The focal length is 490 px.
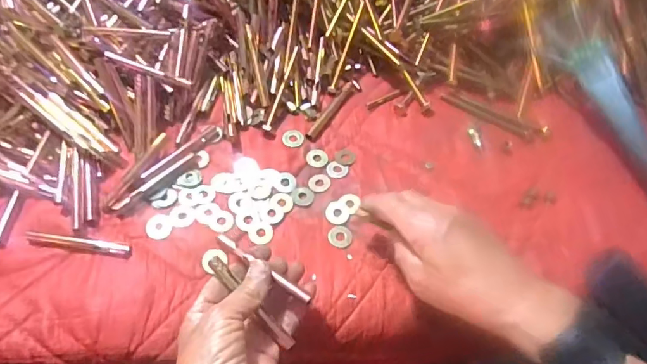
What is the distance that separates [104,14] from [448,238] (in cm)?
43.8

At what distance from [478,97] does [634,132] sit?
0.520ft

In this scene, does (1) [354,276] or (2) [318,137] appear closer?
(1) [354,276]

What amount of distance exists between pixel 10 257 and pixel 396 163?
36.3 centimetres

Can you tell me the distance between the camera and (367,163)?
1.621ft

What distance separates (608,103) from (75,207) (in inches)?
20.92

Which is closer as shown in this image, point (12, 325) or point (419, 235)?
point (419, 235)

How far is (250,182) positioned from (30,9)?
330mm

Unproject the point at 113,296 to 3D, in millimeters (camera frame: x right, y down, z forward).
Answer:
(-172, 94, 399)

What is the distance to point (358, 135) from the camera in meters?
0.519

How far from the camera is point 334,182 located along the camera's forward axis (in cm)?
48.0

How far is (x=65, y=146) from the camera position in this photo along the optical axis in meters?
0.457

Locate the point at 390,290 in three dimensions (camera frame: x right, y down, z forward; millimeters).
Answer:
(58, 94, 422)

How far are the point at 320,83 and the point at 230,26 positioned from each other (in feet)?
0.383

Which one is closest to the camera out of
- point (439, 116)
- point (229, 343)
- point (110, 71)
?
point (229, 343)

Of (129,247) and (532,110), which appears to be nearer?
(129,247)

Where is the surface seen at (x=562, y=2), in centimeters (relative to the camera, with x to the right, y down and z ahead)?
(28.3, -21.3, 57.5)

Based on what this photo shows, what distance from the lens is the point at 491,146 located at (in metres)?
0.519

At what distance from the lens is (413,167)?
0.498 meters

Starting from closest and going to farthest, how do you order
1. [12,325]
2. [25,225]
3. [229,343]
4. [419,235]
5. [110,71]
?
[229,343], [419,235], [12,325], [25,225], [110,71]

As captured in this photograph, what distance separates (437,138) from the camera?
1.712 feet

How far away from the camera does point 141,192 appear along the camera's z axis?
452 millimetres

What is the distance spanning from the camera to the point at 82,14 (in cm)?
53.2
